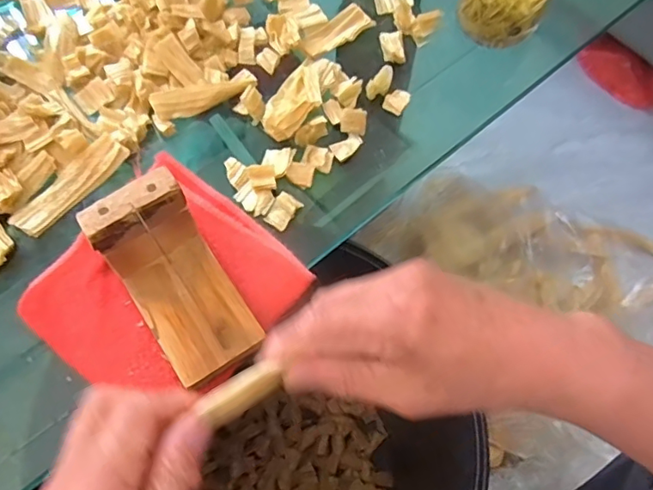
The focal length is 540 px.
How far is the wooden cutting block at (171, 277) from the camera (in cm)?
33.3
